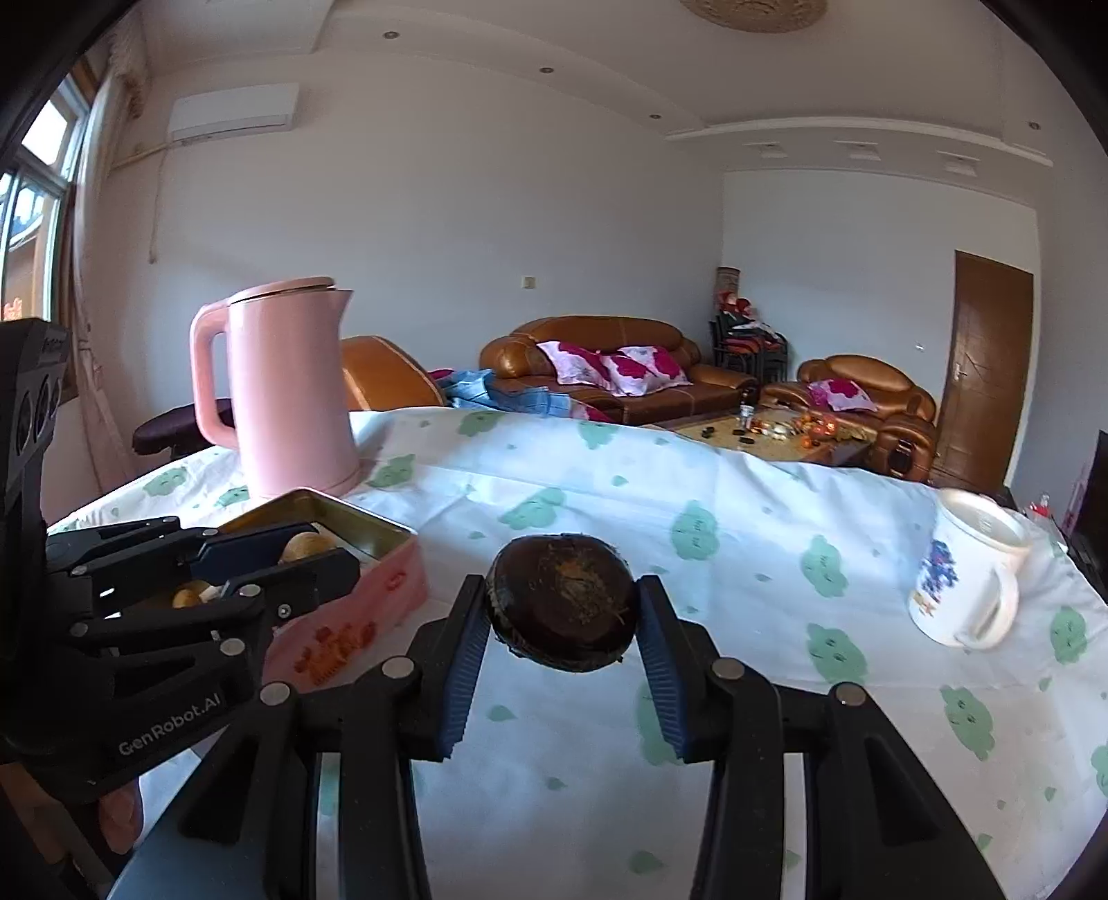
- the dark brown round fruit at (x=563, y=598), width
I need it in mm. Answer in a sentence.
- To fit around the dark brown round fruit at (x=563, y=598), the fingers should spread 39 millimetres.
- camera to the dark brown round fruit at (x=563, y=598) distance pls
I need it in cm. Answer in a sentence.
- The dark brown round fruit at (x=563, y=598) sits 10 centimetres from the camera.
